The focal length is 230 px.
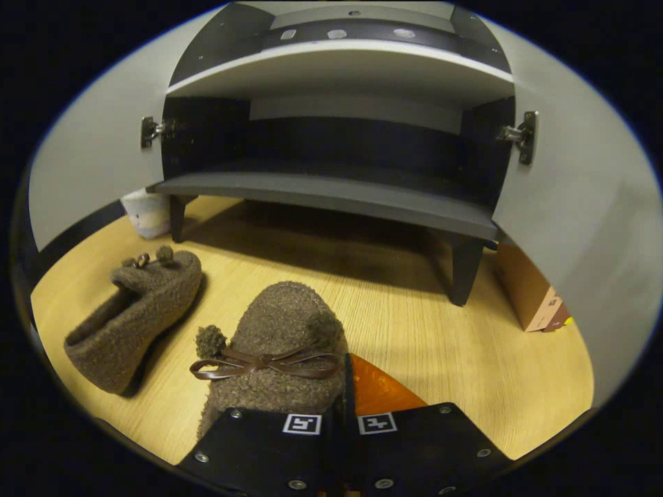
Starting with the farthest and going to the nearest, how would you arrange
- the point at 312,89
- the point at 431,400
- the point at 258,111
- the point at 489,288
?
the point at 258,111
the point at 312,89
the point at 489,288
the point at 431,400

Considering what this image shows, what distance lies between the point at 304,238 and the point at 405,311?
204mm

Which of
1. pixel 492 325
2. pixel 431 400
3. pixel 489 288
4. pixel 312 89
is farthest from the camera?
pixel 312 89

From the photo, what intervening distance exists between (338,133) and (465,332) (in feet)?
1.497

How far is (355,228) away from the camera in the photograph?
0.386 m

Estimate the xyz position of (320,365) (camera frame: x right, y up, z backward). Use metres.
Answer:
(-0.007, -0.075, -0.109)

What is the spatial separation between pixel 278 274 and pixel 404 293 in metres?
0.159

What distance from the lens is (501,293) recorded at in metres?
0.245

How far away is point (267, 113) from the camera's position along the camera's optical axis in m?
0.410

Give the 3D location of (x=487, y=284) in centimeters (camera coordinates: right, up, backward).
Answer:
(23.3, -6.0, -26.4)

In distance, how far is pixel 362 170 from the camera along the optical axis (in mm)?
337

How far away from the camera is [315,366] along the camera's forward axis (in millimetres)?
107

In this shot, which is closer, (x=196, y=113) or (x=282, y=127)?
(x=196, y=113)

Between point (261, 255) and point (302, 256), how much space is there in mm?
61

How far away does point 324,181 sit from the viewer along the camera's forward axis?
0.849ft

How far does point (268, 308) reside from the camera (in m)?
0.149

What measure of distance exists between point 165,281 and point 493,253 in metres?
0.508

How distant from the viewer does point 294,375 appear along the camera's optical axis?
9.8 cm

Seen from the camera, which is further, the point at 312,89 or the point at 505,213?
the point at 312,89

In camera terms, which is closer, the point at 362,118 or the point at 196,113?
the point at 196,113

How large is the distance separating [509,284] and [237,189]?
1.291 feet

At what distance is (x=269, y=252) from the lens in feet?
1.031

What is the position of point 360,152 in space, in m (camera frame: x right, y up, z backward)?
(0.060, 0.230, -0.417)
